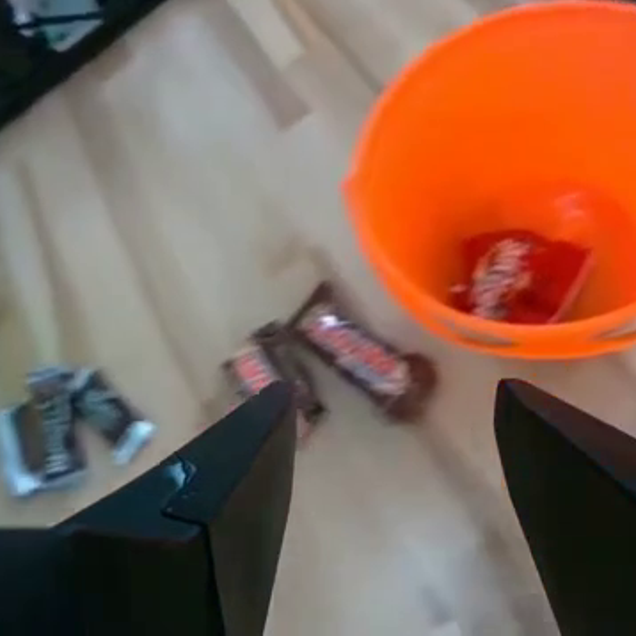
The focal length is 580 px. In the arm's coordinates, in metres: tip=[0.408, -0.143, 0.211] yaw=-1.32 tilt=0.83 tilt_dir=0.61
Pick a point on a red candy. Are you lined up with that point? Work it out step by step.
Red candy: at (526, 270)
Spot straight below the gripper: (527, 505)
Error right in the picture: about 0.015 m
Error up in the picture: about 0.116 m
Picture right, in the arm's axes = (cos(yaw), sin(yaw)) = (cos(-1.32), sin(-1.32)) = (0.248, -0.969)
Picture up, in the arm's axes = (-sin(yaw), cos(yaw)) = (0.969, 0.248)
Move = error right * picture right + error up * picture up = 0.015 * (0.248, -0.969) + 0.116 * (0.969, 0.248) = (0.116, 0.014) m
New position = tip + move = (0.408, -0.143) + (0.116, 0.014) = (0.524, -0.129) m
Length of the move = sqrt(0.116^2 + 0.014^2) = 0.117 m
Lined up (within 0.02 m)? 0.117 >= 0.02, so no
